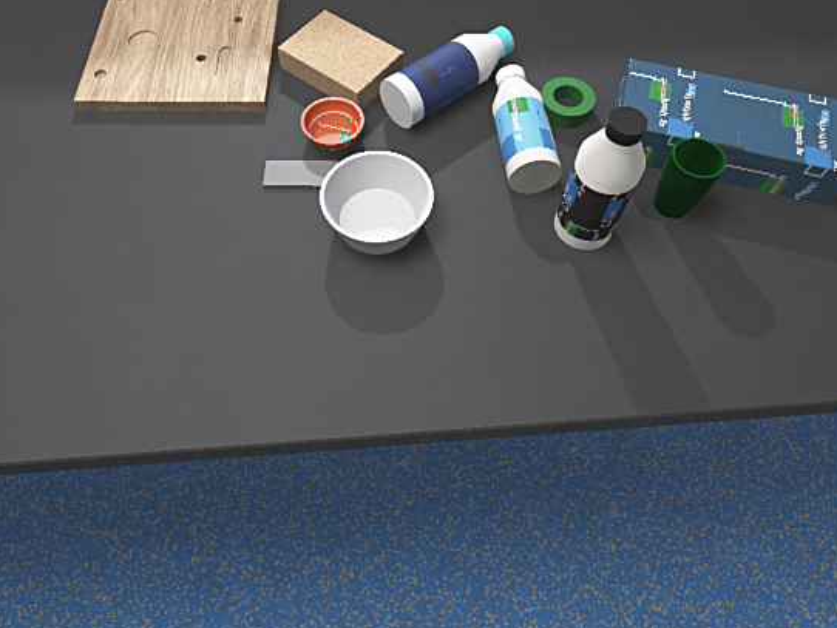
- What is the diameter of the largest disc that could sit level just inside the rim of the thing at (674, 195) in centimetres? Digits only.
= 4.3
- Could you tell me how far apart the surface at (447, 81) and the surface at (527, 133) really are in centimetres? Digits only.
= 10.5
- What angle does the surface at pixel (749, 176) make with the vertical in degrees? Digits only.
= 0
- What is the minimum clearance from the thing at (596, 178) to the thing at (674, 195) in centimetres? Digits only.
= 4.2
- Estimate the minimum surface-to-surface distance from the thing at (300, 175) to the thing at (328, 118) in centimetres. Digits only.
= 1.1
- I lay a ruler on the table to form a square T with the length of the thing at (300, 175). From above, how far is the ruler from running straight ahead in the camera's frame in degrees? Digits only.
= 1
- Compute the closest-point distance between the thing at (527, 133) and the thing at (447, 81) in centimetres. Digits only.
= 0.8
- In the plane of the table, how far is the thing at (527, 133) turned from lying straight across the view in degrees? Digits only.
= 84
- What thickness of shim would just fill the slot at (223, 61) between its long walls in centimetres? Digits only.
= 1.2
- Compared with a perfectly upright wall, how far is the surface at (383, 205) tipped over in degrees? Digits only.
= 90
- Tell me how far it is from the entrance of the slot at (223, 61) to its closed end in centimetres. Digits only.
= 0.3
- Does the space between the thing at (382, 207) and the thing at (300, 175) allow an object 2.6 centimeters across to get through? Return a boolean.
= false
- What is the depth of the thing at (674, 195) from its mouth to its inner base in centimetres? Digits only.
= 6.7
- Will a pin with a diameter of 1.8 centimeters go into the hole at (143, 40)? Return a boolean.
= true
